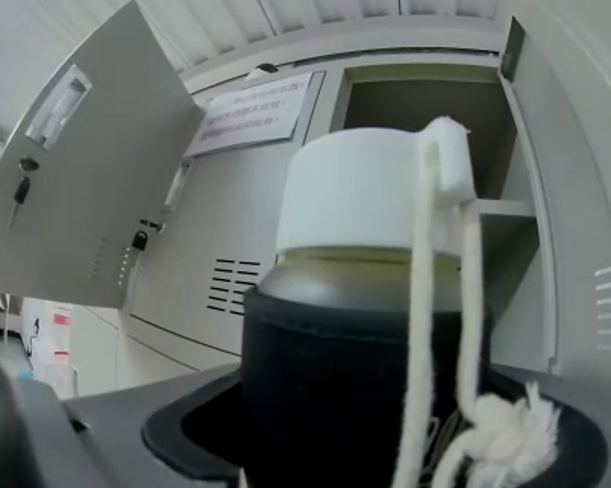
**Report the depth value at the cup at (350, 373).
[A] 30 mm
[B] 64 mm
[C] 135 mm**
[B]

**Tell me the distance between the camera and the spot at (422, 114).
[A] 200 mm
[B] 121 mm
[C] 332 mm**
[C]

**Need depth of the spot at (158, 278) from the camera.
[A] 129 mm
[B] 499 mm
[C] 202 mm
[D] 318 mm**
[D]

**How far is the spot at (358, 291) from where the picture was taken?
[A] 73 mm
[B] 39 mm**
[A]

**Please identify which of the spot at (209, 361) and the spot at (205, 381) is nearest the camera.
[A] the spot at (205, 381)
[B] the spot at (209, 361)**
[A]

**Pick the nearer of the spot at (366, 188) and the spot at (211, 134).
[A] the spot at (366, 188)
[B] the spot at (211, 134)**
[A]

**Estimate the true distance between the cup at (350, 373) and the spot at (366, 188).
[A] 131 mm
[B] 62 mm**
[B]

